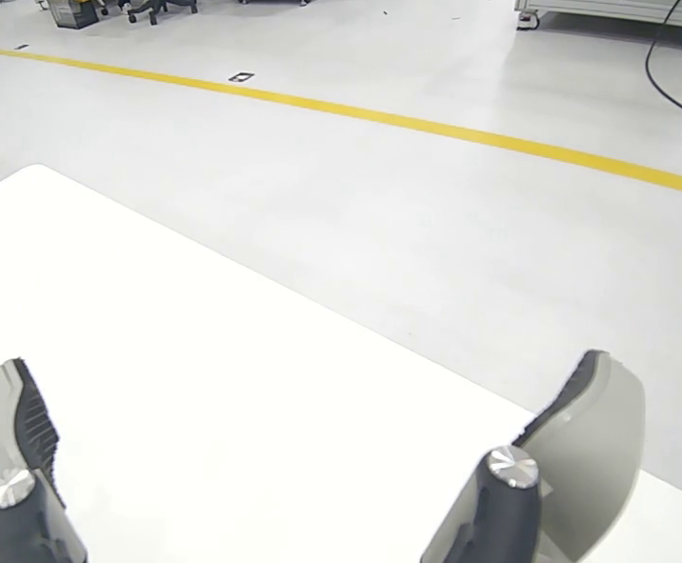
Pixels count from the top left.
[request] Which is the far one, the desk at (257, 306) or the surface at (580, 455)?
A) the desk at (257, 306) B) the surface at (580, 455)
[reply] A) the desk at (257, 306)
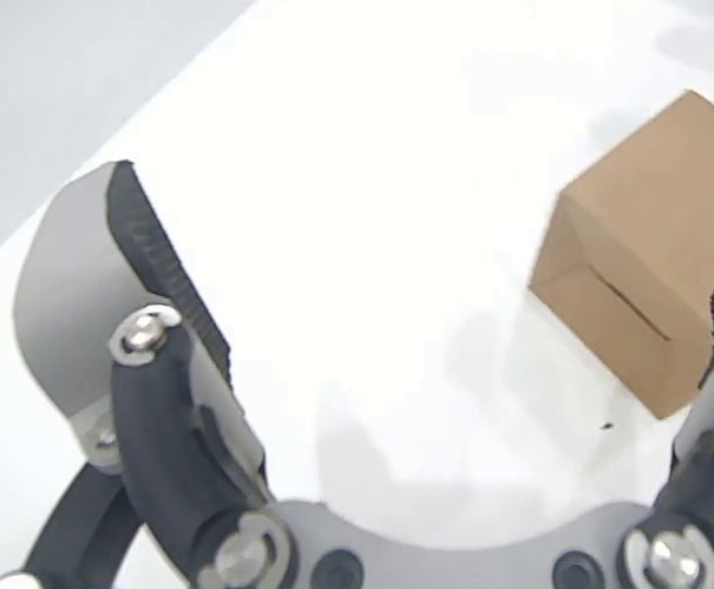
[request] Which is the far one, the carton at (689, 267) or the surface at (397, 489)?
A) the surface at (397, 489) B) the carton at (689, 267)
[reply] A) the surface at (397, 489)
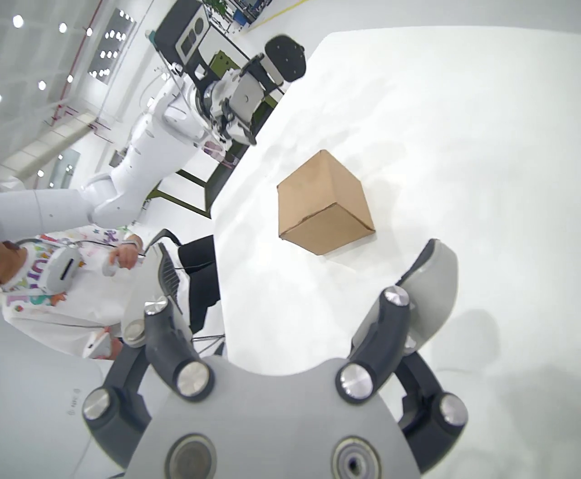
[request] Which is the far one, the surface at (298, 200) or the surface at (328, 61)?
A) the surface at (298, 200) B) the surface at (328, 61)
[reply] B) the surface at (328, 61)
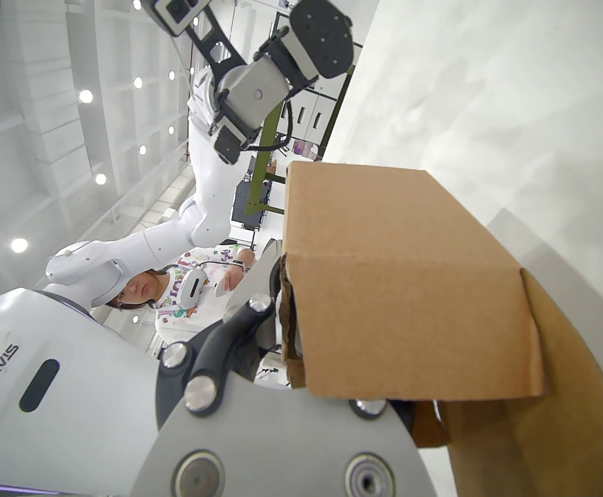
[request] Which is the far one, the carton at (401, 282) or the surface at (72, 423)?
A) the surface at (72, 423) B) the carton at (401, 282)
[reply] A) the surface at (72, 423)
